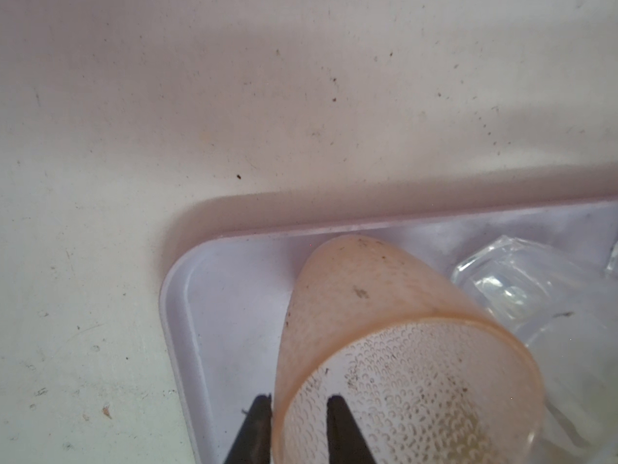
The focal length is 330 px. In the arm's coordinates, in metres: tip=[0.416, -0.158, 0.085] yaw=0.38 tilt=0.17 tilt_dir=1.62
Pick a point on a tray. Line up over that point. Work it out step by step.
Tray: pixel (183, 288)
Spot straight below the gripper: (295, 421)
Offset right in the picture: about -0.049 m
Offset up in the picture: about 0.008 m
Picture right, in the arm's axes = (cos(yaw), sin(yaw)) = (cos(0.38), sin(0.38)) = (0.929, 0.371)
Picture up, in the arm's axes = (-sin(yaw), cos(yaw)) = (-0.371, 0.929)
Move = offset right * picture right + offset up * picture up = -0.049 * (0.929, 0.371) + 0.008 * (-0.371, 0.929) = (-0.048, -0.011) m
Goal = tip + move = (0.416, -0.158) + (-0.048, -0.011) = (0.368, -0.169) m
Length of the move = sqrt((-0.048)^2 + (-0.011)^2) = 0.049 m
Lined up to begin with (within 0.02 m)? 0.049 >= 0.02, so no
